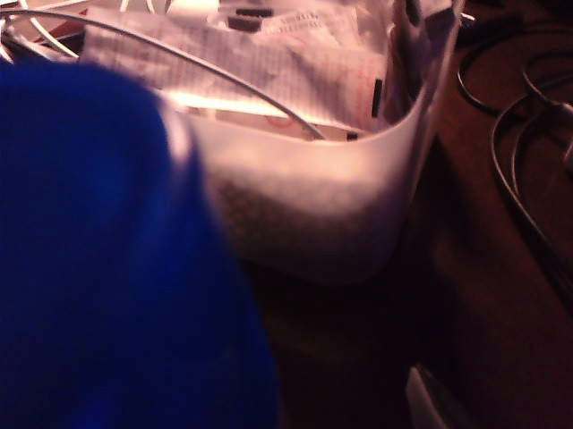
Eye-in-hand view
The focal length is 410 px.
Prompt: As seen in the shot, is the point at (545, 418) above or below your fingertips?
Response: In the shot, the point at (545, 418) is below the fingertips.

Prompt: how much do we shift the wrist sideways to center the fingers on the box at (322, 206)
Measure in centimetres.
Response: Approximately 1.9 cm right.

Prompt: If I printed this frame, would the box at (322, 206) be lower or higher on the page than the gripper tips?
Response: The box at (322, 206) is higher in the frame.

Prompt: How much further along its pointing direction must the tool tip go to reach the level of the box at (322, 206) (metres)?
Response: 0.067 m.

